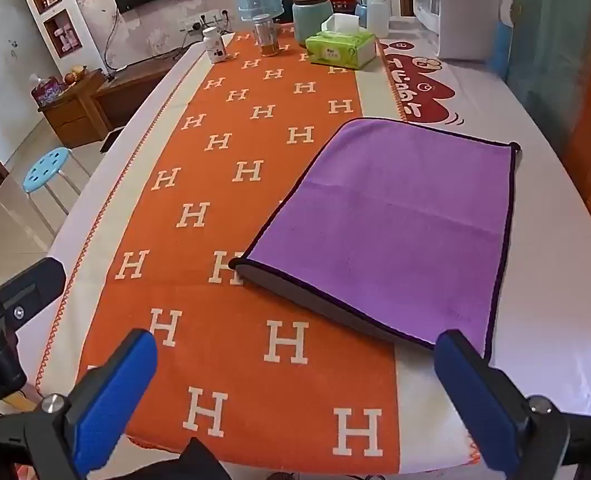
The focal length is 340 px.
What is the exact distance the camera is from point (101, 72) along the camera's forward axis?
216.8 cm

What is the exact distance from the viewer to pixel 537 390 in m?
0.246

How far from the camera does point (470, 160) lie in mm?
438

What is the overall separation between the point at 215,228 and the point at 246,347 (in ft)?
0.580

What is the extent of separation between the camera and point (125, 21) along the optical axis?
196.8 centimetres

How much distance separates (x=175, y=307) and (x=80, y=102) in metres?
2.467

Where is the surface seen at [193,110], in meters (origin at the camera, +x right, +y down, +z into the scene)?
(-0.222, -0.281, 0.676)

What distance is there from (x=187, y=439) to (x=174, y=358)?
9.3 centimetres

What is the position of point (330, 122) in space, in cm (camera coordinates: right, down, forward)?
(6.0, -20.0, 55.2)

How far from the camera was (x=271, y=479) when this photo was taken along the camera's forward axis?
0.808m

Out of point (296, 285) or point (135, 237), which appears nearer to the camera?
point (296, 285)

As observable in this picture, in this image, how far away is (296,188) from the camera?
46.0cm

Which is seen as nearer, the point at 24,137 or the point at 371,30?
the point at 371,30

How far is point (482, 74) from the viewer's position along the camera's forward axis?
60.7cm

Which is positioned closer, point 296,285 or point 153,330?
point 296,285

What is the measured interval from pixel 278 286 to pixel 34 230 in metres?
2.281

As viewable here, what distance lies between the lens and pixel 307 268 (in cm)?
37.7

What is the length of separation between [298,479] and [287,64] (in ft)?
3.701

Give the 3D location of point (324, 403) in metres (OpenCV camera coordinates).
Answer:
(0.027, 0.152, 0.287)

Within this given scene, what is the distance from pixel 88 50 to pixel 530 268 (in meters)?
3.050

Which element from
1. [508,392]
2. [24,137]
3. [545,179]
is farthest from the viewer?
[24,137]

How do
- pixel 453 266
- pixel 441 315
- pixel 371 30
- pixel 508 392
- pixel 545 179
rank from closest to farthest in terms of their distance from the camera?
pixel 508 392 → pixel 441 315 → pixel 453 266 → pixel 545 179 → pixel 371 30

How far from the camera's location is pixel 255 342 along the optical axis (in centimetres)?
33.7
